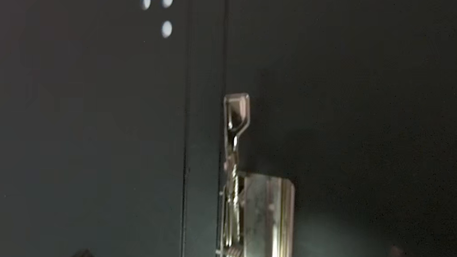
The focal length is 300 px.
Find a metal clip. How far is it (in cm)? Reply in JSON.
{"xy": [256, 233], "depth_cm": 13.5}
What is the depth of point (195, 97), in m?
0.15
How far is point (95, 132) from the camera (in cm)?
17.8
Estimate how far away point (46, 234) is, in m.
0.20
